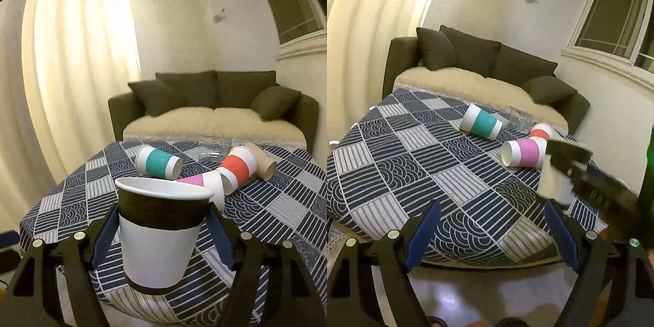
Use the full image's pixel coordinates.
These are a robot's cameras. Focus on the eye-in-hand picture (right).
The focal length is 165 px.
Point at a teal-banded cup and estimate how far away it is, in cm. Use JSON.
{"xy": [481, 122], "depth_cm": 38.1}
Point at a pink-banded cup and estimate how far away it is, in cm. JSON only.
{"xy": [524, 152], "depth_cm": 33.7}
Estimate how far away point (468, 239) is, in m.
0.205
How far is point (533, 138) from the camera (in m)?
0.378
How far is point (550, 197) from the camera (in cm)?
20.9
